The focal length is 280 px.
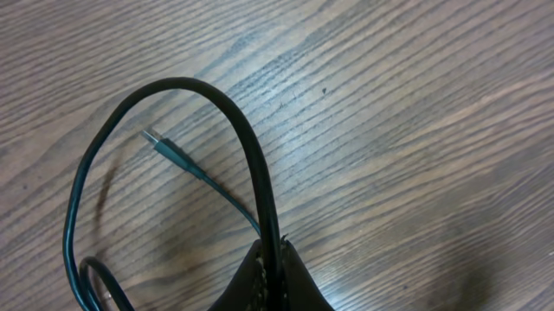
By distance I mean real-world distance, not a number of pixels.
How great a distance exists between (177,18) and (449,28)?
0.671 feet

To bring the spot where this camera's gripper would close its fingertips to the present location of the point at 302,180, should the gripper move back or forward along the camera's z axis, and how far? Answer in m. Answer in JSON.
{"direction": "forward", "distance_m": 0.113}

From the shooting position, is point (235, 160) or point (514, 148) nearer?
point (235, 160)

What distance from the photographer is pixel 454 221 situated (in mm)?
221

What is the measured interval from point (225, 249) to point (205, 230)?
0.020m

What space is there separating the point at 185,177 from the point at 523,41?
283mm

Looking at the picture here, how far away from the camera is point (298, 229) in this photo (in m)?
0.209

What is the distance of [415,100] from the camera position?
0.215 meters

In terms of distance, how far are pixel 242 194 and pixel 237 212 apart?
1.4 centimetres

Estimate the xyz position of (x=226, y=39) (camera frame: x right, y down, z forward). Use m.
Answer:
(-0.037, -0.083, 0.200)

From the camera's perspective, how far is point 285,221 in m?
0.208

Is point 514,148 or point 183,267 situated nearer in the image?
point 183,267

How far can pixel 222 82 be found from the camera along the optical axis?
0.201m

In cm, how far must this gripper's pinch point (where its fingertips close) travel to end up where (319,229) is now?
12.2

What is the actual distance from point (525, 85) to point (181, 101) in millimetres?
268

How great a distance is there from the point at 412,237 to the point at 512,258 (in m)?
0.089

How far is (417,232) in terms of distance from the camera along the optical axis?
0.219 m

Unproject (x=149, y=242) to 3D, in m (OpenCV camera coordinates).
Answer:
(-0.092, 0.062, 0.199)

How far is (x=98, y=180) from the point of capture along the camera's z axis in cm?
19.4

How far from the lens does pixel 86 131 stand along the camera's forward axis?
193 millimetres

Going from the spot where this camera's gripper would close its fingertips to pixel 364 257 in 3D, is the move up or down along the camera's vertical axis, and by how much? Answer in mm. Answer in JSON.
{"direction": "down", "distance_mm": 45}

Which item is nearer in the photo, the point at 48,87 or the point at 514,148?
the point at 48,87

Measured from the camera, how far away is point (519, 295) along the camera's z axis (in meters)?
0.229

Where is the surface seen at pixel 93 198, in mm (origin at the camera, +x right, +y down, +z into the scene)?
(-129, 30, 194)

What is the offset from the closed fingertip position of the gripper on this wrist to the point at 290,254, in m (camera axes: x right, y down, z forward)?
(0.004, -0.005, -0.015)
